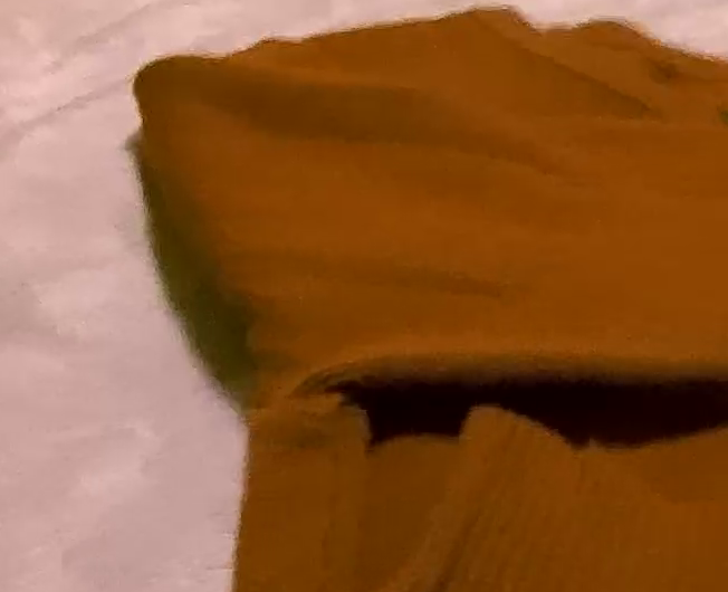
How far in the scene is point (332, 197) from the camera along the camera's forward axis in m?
0.243

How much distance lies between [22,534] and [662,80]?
29.4cm

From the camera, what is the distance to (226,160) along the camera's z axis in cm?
25.1

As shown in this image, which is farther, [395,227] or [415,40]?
[415,40]

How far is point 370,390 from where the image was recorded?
0.627 ft

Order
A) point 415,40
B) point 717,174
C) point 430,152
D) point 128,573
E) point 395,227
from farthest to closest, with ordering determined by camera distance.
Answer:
point 415,40
point 717,174
point 430,152
point 395,227
point 128,573

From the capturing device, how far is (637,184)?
27.8 cm

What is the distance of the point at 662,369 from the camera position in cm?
19.6

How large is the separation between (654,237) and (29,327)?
191mm

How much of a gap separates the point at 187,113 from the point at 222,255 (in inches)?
2.50

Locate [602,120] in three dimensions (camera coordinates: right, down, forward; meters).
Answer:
(0.086, -0.068, 0.302)

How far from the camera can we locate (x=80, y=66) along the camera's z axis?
33.6cm

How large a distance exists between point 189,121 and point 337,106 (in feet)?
0.156

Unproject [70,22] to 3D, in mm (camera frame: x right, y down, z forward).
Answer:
(-142, -130, 363)

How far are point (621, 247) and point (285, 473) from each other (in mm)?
125

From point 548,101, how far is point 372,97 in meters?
0.078

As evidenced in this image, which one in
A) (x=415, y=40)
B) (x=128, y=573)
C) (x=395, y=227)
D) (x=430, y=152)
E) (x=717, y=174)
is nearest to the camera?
(x=128, y=573)

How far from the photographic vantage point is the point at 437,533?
0.523ft

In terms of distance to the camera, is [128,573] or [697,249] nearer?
[128,573]

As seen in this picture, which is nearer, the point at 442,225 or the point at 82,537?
the point at 82,537

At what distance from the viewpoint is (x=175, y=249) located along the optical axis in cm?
26.1

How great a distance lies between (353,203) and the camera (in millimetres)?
242

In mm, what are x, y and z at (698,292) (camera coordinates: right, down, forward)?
(94, -3, 224)
